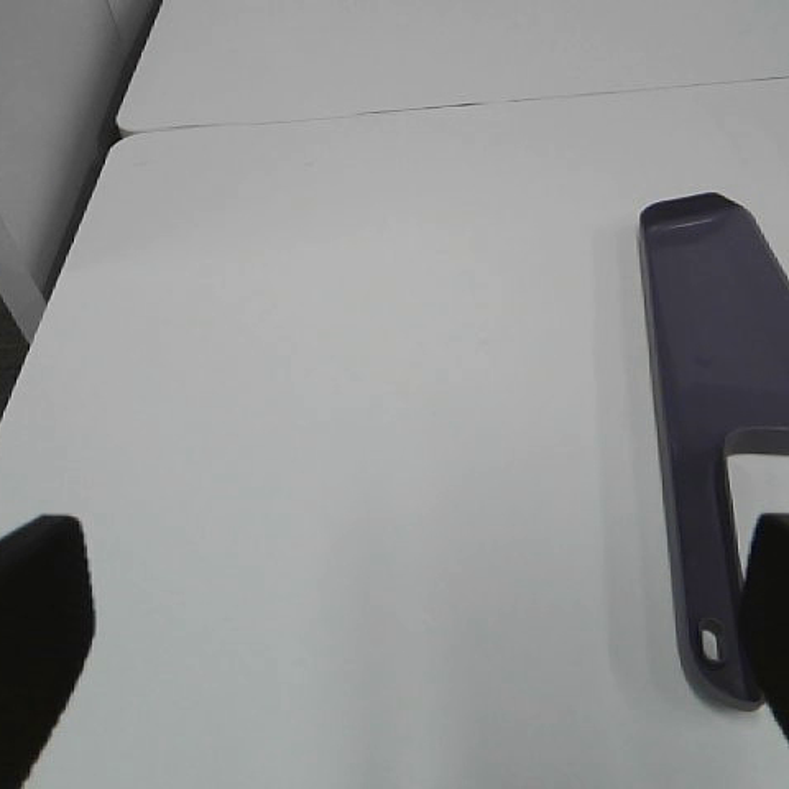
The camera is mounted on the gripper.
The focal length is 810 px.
The arm's lateral step to align the jaws with the dustpan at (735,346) is 0.190 meters to the right.
